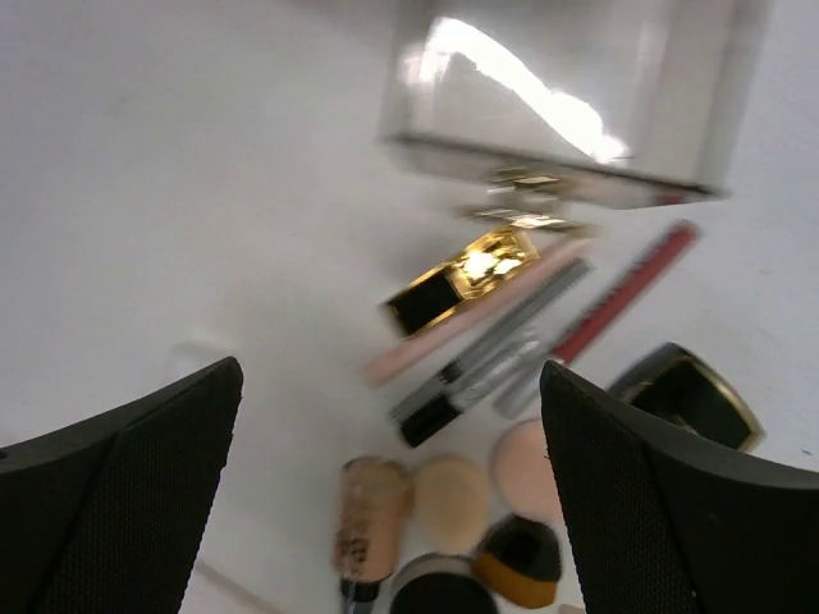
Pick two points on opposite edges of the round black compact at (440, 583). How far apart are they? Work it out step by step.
Actual span ≈ 5.1 cm
Edges: (390, 583), (481, 583)
Apparent span = 481 - 390 = 91 px
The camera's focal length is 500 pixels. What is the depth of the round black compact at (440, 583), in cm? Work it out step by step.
Depth = focal length × actual span / apparent span = 500 × 5.1 / 91 = 28.0 cm
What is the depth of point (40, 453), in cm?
7.8
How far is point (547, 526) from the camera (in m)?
0.271
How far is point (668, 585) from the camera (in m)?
0.076
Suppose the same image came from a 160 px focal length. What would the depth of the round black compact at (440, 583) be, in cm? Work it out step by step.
Depth = focal length × actual span / apparent span = 160 × 5.1 / 91 = 9.0 cm
